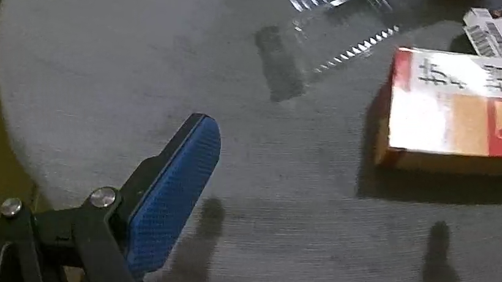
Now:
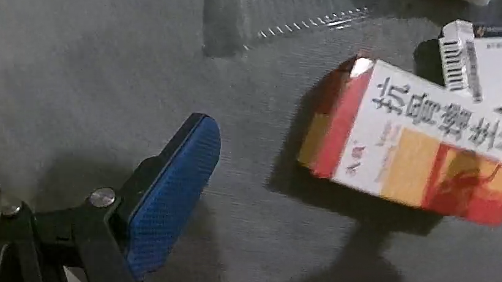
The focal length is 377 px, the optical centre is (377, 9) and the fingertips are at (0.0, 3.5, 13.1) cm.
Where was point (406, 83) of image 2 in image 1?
[443, 59]
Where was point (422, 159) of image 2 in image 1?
[477, 115]
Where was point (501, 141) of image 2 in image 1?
out of view
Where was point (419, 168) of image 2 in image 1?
[477, 123]
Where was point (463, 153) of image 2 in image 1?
out of view
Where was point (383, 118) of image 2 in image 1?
[433, 91]
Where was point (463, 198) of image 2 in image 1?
out of view
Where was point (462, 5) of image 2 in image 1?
[475, 0]
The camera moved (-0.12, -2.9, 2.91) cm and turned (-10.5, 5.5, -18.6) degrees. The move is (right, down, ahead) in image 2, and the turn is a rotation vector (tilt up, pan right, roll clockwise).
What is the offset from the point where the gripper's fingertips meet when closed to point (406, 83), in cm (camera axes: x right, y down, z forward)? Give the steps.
In image 1: (443, 59)
Lens distortion: small
Corrected for the turn = (443, 59) rotated by (10.5, -5.5, 18.6) degrees = (398, 3)
Disparity in y = 3 - 83 = -80 px
Pixels from centre = 3 - 9 = -6 px
Depth = (focal length * move down - pixels from centre * move ahead) / disparity = (377 * (-2.9) - (-6) * 2.91) / (-80) = (-1093.3 - (-17.46)) / (-80) = -1075.84 / (-80) = 13.4 cm
Right of the camera = (x - centre x) * depth / focal length = (406 - 377) * 13.4 / 377 = 1.0 cm
Down from the camera = (y - centre y) * depth / focal length = (83 - 9) * 13.4 / 377 = 2.6 cm
Offset = (right, down, depth) - fingertips = (1.0, 2.6, 13.4) - (0.0, 3.5, 13.1) = (1.0, -0.9, 0.3) cm
Between the fingers? maybe
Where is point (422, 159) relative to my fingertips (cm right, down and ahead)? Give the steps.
In image 1: (477, 115)
Lens distortion: small
Corrected for the turn = (477, 115) rotated by (10.5, -5.5, 18.6) degrees = (411, 62)
Disparity in y = 62 - 159 = -97 px
Pixels from centre = 62 - 9 = 53 px
Depth = (focal length * move down - pixels from centre * move ahead) / disparity = (377 * (-2.9) - 53 * 2.91) / (-97) = (-1093.3 - 154.23) / (-97) = -1247.53 / (-97) = 12.9 cm
Right of the camera: about 1.7 cm
Down from the camera: about 5.4 cm
Offset = (right, down, depth) - fingertips = (1.7, 5.4, 12.9) - (0.0, 3.5, 13.1) = (1.7, 1.9, -0.2) cm
Between the fingers? maybe
